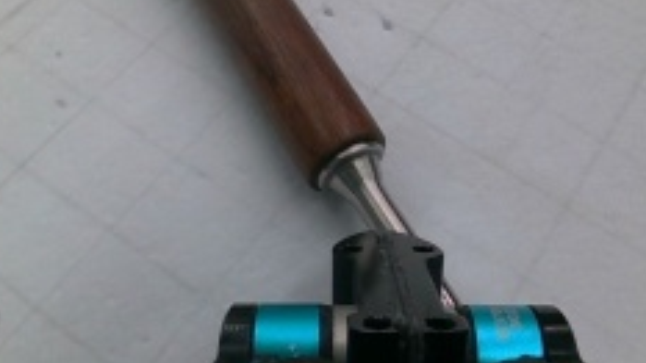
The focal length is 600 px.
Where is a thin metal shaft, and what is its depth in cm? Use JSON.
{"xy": [350, 178], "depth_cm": 10.7}
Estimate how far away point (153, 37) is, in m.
0.135
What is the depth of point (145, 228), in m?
0.117
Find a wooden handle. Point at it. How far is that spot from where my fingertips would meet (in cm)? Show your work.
Where the fingertips would meet: at (376, 294), depth ≈ 11.4 cm
Wooden handle: at (309, 95), depth ≈ 11.3 cm
Ahead = object depth − fingertip depth = 11.3 − 11.4 = -0.1 cm
Right of the fingertips ≈ -1.3 cm
Down from the fingertips ≈ -3.7 cm
Total distance = √(ahead² + right² + down²) = √((-0.1)² + (-1.3)² + (-3.7)²) = 3.9 cm
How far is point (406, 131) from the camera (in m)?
0.130
